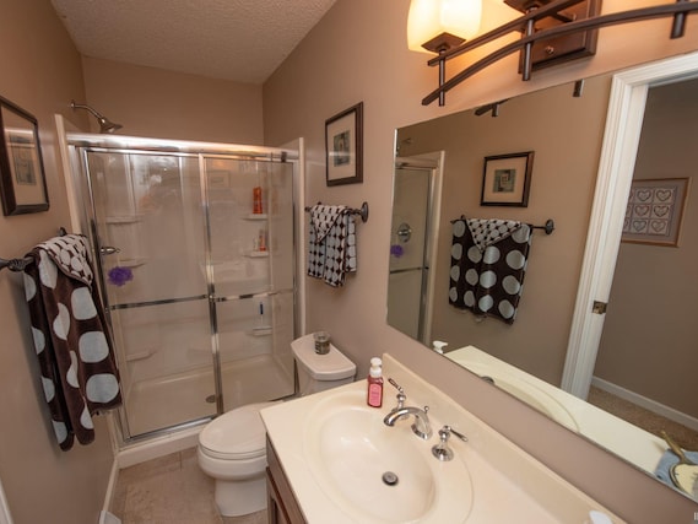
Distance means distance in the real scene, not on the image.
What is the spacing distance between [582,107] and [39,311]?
1.50 metres

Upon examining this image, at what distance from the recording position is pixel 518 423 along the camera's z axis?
32.3 inches

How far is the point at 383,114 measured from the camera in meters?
1.22

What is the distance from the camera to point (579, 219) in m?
0.72

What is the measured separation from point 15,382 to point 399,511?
3.70 feet

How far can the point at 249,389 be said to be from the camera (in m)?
2.39

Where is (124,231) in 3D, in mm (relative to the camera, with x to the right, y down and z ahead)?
(-1572, -213, 2058)

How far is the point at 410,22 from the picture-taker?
86 centimetres

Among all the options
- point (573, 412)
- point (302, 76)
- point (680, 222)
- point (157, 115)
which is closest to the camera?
point (680, 222)

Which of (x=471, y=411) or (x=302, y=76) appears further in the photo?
(x=302, y=76)

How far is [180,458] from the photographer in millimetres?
1894

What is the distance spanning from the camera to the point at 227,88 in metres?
2.42

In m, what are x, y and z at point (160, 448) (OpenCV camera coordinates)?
(-1.20, 1.18, 1.88)

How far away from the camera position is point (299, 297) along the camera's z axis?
2.21 meters

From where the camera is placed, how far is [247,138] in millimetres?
2591

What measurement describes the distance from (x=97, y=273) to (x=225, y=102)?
159cm

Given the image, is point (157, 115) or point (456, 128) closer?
point (456, 128)

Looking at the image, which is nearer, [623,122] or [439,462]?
[623,122]

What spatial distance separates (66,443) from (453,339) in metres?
1.33

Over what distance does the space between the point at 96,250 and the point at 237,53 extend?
1.50 m

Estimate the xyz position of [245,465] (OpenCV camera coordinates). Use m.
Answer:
(-0.49, 0.95, 1.41)

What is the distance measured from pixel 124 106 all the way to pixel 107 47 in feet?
1.23

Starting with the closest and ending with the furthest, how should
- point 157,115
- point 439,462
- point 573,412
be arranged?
point 573,412, point 439,462, point 157,115
